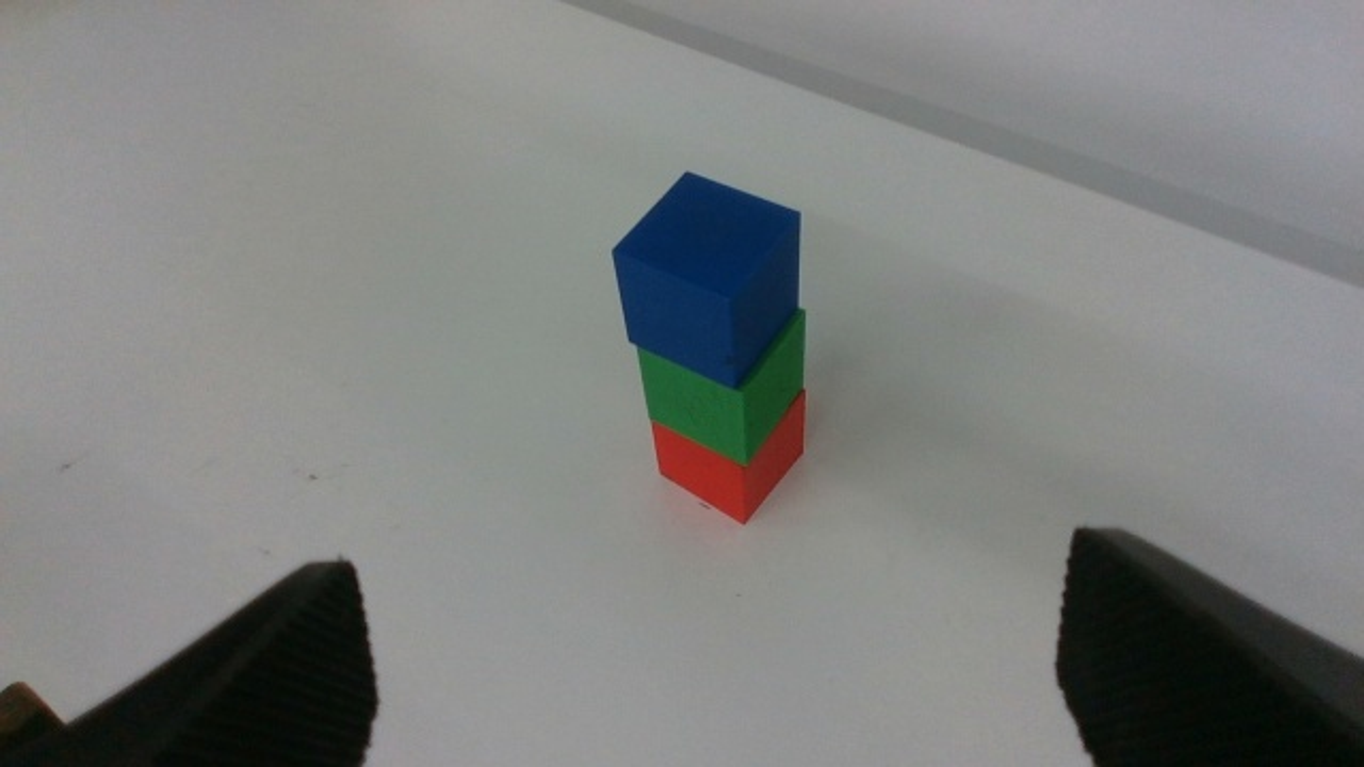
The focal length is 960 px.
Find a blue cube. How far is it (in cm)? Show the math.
Position in the image: (708, 254)
Endpoints: (669, 358), (743, 192)
Size in pixels = √((743 − 669)² + (358 − 192)²) = 182 px
True size ≈ 6.9 cm
Distance from the camera = focal length × true size / size in pixels = 960 × 6.9 / 182 = 36.4 cm
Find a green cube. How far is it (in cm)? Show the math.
Position in the image: (721, 416)
Endpoints: (651, 417), (802, 379)
Size in pixels = √((802 − 651)² + (417 − 379)²) = 156 px
True size ≈ 6.7 cm
Distance from the camera = focal length × true size / size in pixels = 960 × 6.7 / 156 = 41.2 cm
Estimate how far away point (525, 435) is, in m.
0.49
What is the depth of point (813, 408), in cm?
49.0
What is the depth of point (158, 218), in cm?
61.8
